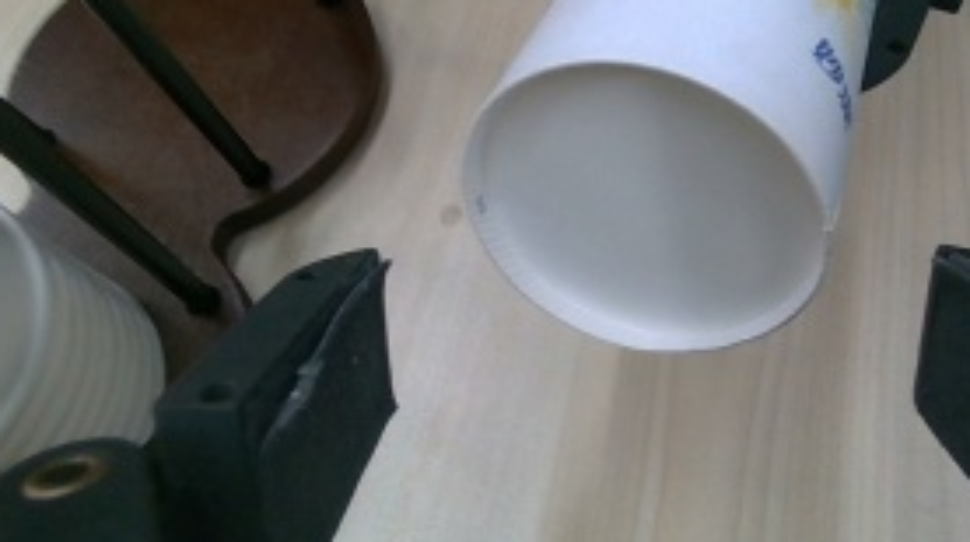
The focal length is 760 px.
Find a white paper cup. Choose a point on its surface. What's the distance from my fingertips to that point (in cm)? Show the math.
Where the fingertips would meet: at (646, 295), depth ≈ 11.4 cm
White paper cup: at (660, 138), depth ≈ 10.1 cm
Forward = object depth − fingertip depth = 10.1 − 11.4 = -1.3 cm
Right of the fingertips ≈ 0.1 cm
Down from the fingertips ≈ -2.2 cm
Straight-line distance = √(forward² + right² + down²) = √((-1.3)² + 0.1² + (-2.2)²) = 2.6 cm
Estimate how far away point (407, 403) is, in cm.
19.1
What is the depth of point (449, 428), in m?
0.189
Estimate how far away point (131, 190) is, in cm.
20.5
